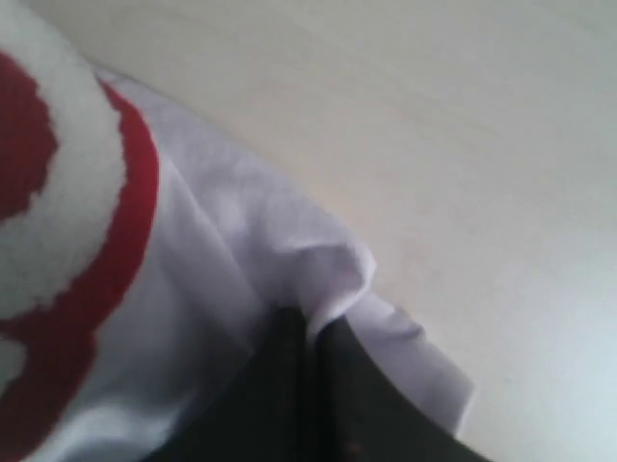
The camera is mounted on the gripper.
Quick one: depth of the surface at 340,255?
121 millimetres.
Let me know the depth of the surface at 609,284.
138 millimetres.
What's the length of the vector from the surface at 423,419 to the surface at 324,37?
87 millimetres.
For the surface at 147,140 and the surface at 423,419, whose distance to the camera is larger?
The surface at 147,140.
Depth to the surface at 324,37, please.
116 millimetres.
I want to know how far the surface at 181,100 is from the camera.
115 millimetres.
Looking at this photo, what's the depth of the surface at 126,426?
117 millimetres.
